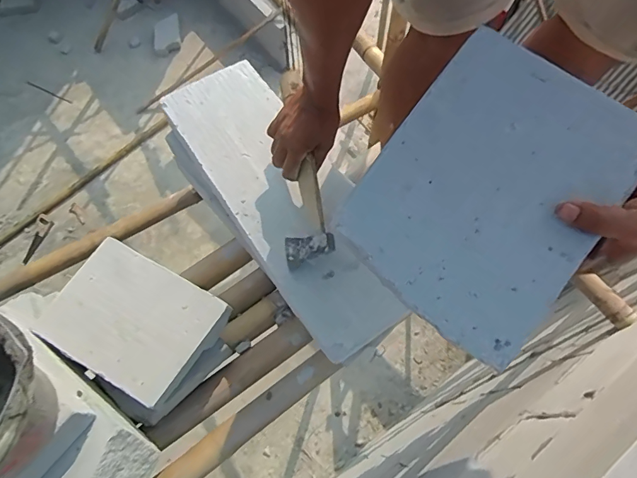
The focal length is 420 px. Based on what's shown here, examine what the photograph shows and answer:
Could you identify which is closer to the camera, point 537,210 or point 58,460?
point 537,210

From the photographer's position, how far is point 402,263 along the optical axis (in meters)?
0.376

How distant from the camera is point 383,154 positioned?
39.2 cm

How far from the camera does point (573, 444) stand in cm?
62.3

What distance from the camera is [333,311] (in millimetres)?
636

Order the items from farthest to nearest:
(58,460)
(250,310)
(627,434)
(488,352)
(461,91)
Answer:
1. (250,310)
2. (58,460)
3. (627,434)
4. (461,91)
5. (488,352)

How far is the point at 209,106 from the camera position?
0.803 m

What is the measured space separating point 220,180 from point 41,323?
1.235 feet

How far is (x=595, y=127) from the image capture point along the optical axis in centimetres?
37.8

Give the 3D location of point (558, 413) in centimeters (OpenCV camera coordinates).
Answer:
(43.6, 31.7, 76.4)

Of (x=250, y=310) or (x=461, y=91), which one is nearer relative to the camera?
(x=461, y=91)

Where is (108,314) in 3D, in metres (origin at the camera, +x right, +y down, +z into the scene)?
(-0.351, 0.126, 0.700)

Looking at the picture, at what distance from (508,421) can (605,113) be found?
741mm

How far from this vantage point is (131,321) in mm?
700

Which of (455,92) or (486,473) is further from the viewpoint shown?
(486,473)

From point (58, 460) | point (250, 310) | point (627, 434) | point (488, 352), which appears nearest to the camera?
point (488, 352)

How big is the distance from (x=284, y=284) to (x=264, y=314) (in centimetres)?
22.5

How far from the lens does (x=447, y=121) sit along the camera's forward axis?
39.2 centimetres

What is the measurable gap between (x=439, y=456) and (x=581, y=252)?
2.882 feet

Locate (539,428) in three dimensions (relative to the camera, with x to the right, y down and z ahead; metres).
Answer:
(0.401, 0.344, 0.762)

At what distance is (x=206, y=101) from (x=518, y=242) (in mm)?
646

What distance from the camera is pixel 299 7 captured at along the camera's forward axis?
407 mm

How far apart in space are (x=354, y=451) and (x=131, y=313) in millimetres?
1841
